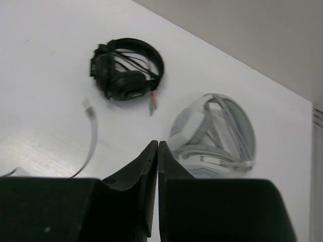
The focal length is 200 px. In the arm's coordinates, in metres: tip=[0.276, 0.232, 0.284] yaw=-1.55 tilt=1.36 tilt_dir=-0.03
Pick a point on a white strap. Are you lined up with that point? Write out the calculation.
White strap: at (93, 132)
Spot straight below the gripper: (130, 192)
Error right in the picture ≈ -0.086 m
Error up in the picture ≈ 0.115 m
Picture right, in the arm's axes = (cos(yaw), sin(yaw)) = (cos(-1.55), sin(-1.55)) = (0.021, -1.000)
Picture up, in the arm's axes = (-sin(yaw), cos(yaw)) = (1.000, 0.021)
Move = error right × picture right + error up × picture up = -0.086 × (0.021, -1.000) + 0.115 × (1.000, 0.021) = (0.113, 0.088) m
Target = tip + move = (0.276, 0.232) + (0.113, 0.088) = (0.389, 0.320) m
Length of the move = √(0.113² + 0.088²) = 0.143 m
Lined up (within 0.02 m)? 0.143 ≥ 0.02, so no
